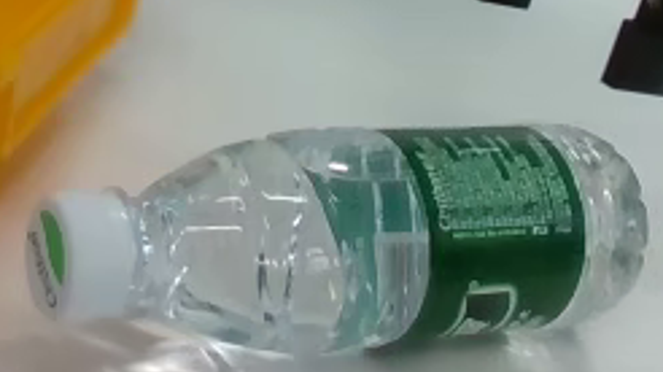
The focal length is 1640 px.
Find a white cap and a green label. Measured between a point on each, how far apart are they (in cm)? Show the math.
White cap: pixel (84, 249), depth ≈ 39.6 cm
Green label: pixel (497, 190), depth ≈ 44.5 cm
Difference across the image ≈ 10.6 cm
Depth difference = 44.5 - 39.6 = 4.9 cm
Distance = √(difference across the image² + depth difference²) = √(10.6² + 4.9²) = 11.7 cm
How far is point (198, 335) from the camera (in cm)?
44.5
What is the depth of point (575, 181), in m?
0.460
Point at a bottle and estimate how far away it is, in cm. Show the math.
Pixel: (311, 238)
Edges: (329, 131), (344, 349)
Size in pixels = √((344 - 329)² + (349 - 131)²) = 219 px
Actual size ≈ 5.7 cm
Depth = focal length × actual size / size in pixels = 1640 × 5.7 / 219 = 42.7 cm
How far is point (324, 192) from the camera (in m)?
0.425
